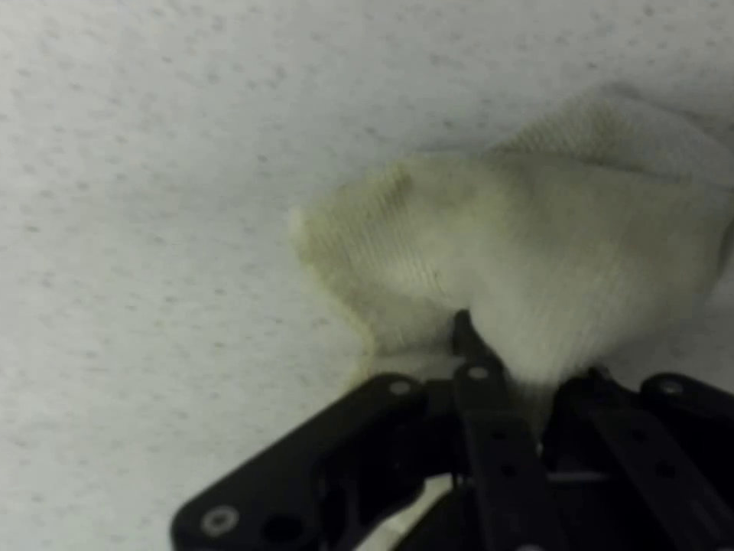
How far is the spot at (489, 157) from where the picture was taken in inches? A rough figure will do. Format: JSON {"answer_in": 6}
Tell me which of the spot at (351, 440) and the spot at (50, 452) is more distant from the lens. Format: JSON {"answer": "spot at (50, 452)"}
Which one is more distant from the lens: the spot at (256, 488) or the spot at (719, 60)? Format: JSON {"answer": "spot at (719, 60)"}
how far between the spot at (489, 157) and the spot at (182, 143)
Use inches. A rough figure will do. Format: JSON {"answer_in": 3}
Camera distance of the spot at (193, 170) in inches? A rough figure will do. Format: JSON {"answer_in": 6}
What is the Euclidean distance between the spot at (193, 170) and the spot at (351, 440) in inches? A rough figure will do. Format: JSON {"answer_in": 4}
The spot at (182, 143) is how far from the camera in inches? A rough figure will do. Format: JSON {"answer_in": 6}
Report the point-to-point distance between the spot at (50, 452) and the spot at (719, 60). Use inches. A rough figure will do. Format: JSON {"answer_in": 10}
